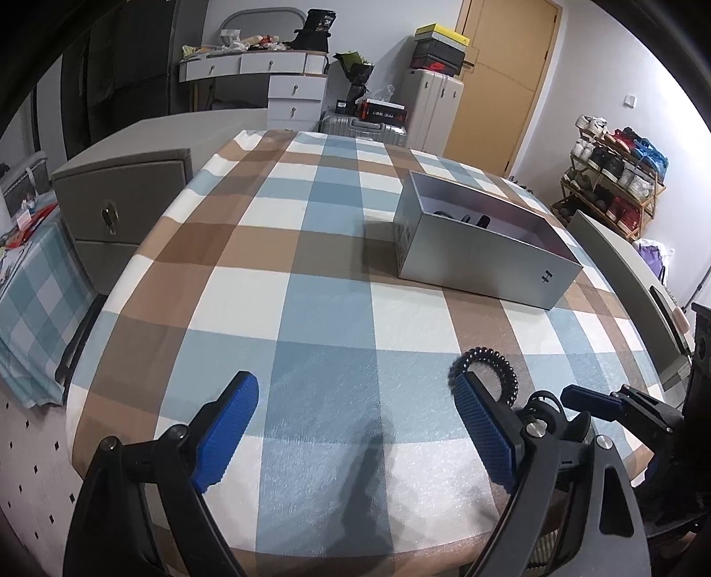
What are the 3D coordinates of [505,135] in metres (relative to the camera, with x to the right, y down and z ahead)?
(1.315, -1.487, 1.808)

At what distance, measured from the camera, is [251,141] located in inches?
16.26

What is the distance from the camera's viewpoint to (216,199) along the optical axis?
0.269 m

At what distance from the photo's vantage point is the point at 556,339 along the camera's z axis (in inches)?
8.42

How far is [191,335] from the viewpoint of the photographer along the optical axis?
15.3 centimetres

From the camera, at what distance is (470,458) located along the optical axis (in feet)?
0.431

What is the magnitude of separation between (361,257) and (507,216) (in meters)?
0.181

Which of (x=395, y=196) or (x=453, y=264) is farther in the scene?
(x=395, y=196)

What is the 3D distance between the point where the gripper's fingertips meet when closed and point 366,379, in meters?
0.031

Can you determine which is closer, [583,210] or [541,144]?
[583,210]

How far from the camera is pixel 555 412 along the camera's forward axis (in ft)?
0.413

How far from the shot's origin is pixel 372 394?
15.3 centimetres

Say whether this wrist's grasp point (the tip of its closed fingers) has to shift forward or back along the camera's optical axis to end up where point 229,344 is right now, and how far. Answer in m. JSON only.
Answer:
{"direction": "forward", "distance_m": 0.025}

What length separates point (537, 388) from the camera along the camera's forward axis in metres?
0.172

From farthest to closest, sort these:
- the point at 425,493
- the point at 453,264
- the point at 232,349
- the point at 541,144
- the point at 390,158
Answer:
the point at 541,144, the point at 390,158, the point at 453,264, the point at 232,349, the point at 425,493

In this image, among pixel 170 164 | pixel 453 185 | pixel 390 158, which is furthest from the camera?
pixel 390 158

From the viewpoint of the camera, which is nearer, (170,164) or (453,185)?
(453,185)

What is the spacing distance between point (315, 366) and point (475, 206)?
23.6cm

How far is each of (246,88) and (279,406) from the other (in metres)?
2.206

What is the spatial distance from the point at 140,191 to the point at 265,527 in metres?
0.460

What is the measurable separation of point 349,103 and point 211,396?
64.54 inches

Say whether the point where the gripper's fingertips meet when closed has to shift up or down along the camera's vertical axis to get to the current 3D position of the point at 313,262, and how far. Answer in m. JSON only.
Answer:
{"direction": "up", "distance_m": 0.068}

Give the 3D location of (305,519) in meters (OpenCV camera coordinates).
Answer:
(-0.024, 0.102, 0.098)

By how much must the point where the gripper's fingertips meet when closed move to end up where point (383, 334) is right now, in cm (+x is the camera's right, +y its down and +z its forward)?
(1.9, -1.4, 5.3)

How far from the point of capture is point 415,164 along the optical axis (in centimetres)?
46.9

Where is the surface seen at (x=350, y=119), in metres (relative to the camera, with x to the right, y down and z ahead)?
(-0.031, -0.976, 1.214)

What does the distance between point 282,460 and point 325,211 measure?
240 mm
